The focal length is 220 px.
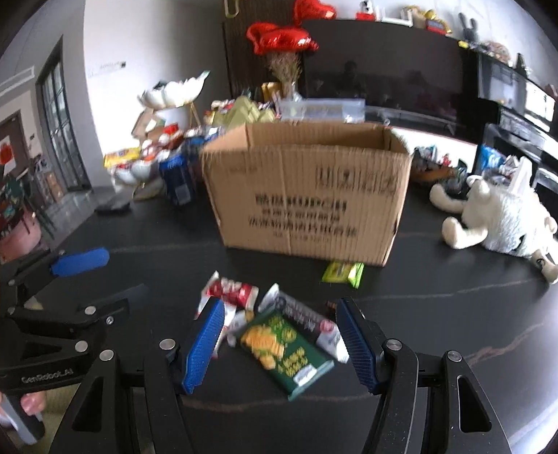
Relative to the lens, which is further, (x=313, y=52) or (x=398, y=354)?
(x=313, y=52)

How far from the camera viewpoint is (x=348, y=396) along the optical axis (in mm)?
150

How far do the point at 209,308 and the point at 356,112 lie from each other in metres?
0.509

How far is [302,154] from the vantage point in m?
0.208

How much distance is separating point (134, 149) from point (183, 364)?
2.219ft

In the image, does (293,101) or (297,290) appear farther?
(293,101)

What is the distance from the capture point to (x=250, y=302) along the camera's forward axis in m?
0.238

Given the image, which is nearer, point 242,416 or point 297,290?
point 242,416

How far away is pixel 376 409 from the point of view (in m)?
0.134

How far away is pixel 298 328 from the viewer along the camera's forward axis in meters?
0.202

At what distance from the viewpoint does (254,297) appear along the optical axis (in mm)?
248

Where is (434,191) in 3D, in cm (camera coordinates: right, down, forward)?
(31.5, -7.7, 37.0)

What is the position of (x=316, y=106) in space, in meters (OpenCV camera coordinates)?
(0.087, -0.287, 0.470)

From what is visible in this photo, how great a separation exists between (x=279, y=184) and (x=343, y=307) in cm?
16.3

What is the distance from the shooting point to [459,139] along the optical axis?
1011mm

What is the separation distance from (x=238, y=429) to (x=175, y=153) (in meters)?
0.476

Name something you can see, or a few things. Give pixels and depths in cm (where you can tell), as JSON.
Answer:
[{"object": "open cardboard box", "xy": [309, 192], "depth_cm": 23.4}, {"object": "white plush toy", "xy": [501, 218]}, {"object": "red-white pack", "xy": [230, 291], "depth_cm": 24.1}, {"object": "green cracker pack", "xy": [284, 347], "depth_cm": 18.3}, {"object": "small yellow-green pack", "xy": [344, 273], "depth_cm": 25.5}, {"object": "grey wrapper", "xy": [306, 316], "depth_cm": 20.9}]

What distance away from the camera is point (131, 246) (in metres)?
0.359
